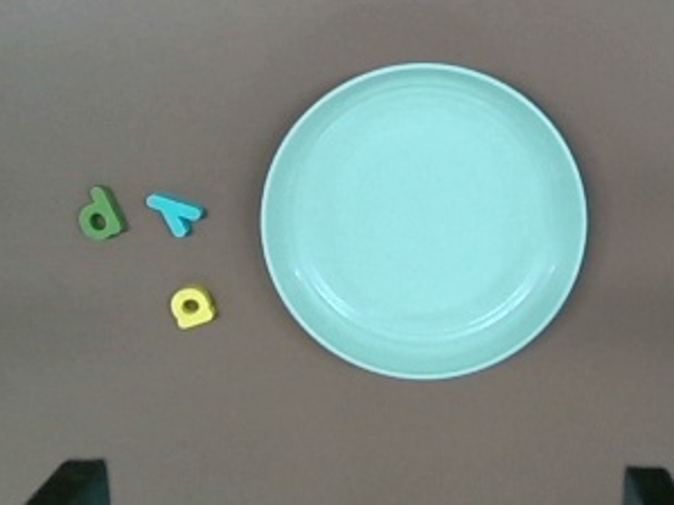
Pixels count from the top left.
Q: depth from camera for the green plate
Answer in cm. Round it. Say it as you would aloud.
A: fifty-five centimetres
Q: Any idea how wide the green plate is? Answer in cm. Round it. Say it as you would aloud.
A: twenty centimetres
